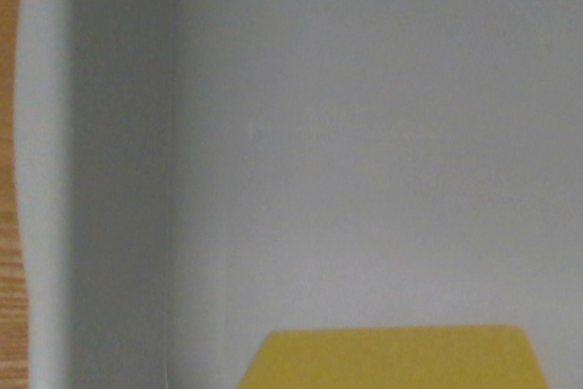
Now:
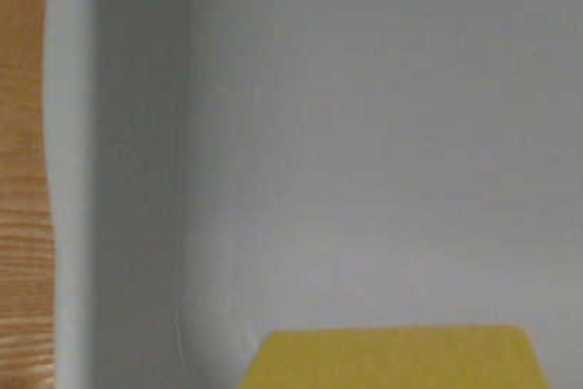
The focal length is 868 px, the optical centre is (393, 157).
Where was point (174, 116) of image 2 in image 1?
[162, 151]
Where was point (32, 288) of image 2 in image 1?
[12, 330]
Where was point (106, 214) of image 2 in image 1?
[85, 264]
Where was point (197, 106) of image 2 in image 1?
[187, 139]
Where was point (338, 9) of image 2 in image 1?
[337, 35]
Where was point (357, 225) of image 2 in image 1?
[358, 266]
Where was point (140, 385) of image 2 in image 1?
out of view
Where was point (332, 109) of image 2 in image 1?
[331, 141]
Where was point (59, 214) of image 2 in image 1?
[33, 266]
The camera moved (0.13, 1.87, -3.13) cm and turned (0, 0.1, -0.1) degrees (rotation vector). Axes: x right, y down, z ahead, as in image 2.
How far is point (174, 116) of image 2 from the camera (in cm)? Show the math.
Same point in image 1: (162, 151)
Lens distortion: small
Without the rotation = (162, 151) rotated by (0, -0.1, 0.1) degrees = (160, 151)
Disparity in y = 151 - 116 = 35 px
Pixels from centre = 151 - 157 = -6 px
Depth = (focal length × move down - pixels from centre × move ahead) / disparity = (868 × 1.87 - (-6) × (-3.13)) / 35 = (1623.16 - 18.78) / 35 = 1604.38 / 35 = 45.8 cm
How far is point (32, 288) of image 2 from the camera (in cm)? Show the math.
Same point in image 1: (12, 330)
Lens distortion: small
Without the rotation = (12, 330) rotated by (0, -0.1, 0.1) degrees = (10, 329)
Disparity in y = 329 - 288 = 41 px
Pixels from centre = 329 - 157 = 172 px
Depth = (focal length × move down - pixels from centre × move ahead) / disparity = (868 × 1.87 - 172 × (-3.13)) / 41 = (1623.16 - (-538.36)) / 41 = 2161.52 / 41 = 52.7 cm
